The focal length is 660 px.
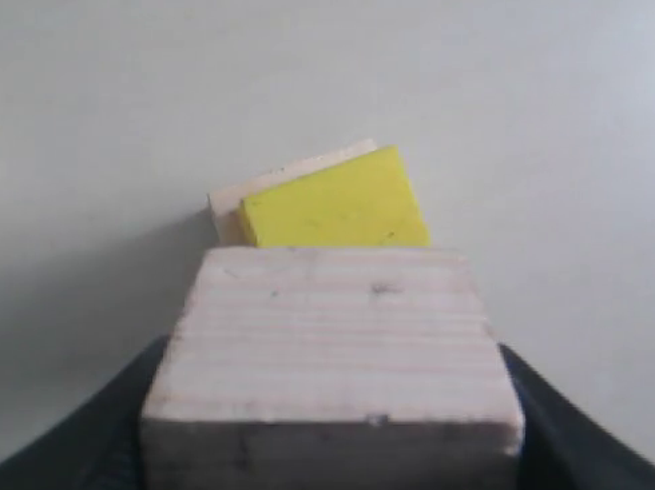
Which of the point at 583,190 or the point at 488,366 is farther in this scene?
the point at 583,190

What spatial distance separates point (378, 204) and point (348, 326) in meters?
0.145

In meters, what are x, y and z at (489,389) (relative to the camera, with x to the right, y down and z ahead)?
(0.021, 0.019, 0.087)

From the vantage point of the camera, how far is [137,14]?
0.361m

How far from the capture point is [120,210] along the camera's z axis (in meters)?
0.357

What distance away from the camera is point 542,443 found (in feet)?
0.271

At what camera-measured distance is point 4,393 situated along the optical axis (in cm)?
34.5

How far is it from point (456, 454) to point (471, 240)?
1.038 feet

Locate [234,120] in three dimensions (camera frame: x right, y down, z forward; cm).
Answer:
(-5.2, -7.0, 36.9)

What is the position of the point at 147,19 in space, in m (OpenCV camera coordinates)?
(-0.100, -0.125, 0.362)

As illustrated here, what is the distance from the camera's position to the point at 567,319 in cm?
40.0

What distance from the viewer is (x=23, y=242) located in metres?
0.348

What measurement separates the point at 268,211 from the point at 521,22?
0.253 meters

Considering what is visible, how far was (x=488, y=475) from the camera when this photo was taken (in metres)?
0.085

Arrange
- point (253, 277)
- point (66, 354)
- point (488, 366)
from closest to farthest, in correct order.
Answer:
point (488, 366) < point (253, 277) < point (66, 354)

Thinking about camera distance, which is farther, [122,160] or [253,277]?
[122,160]

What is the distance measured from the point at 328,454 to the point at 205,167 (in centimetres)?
29.8

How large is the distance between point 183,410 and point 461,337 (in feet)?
0.134

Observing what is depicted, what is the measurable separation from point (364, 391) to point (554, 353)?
0.342 m

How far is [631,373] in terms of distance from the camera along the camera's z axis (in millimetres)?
406

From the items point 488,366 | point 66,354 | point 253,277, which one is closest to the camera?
point 488,366

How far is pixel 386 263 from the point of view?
117mm

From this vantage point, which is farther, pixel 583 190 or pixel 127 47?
pixel 583 190
